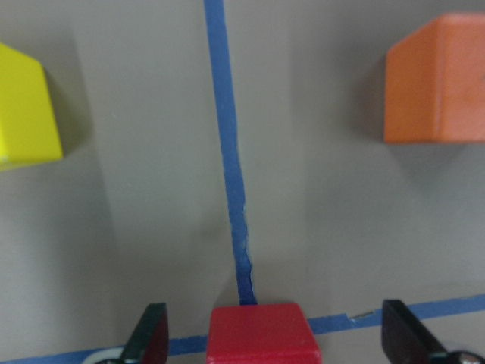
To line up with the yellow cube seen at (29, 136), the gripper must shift left.
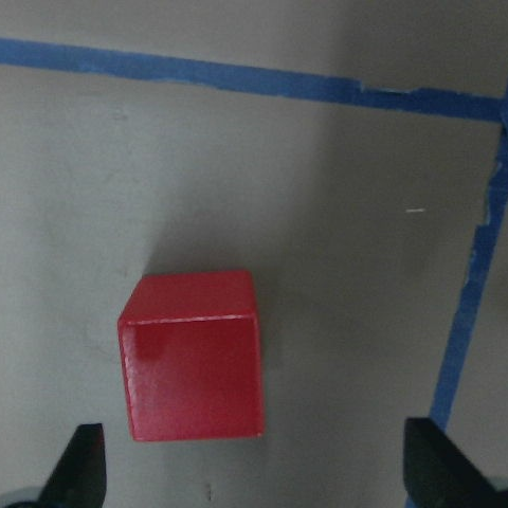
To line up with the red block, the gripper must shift left.
